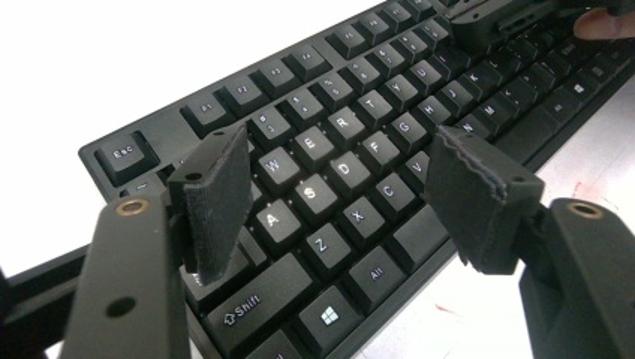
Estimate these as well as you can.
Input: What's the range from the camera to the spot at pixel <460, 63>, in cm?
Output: Around 17.5 centimeters.
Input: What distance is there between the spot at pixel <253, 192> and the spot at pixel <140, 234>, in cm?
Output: Around 6.4 centimeters.
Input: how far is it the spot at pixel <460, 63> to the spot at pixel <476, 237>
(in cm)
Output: Around 12.7 centimeters.
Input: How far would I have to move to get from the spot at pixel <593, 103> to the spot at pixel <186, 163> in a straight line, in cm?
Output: Around 22.1 centimeters.
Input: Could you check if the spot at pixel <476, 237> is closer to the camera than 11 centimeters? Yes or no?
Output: Yes.
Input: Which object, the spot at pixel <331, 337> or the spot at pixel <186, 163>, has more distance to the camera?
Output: The spot at pixel <331, 337>.
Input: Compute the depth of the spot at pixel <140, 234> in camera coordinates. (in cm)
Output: Around 6.6 centimeters.
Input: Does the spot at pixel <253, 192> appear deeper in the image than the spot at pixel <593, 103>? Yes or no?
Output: No.
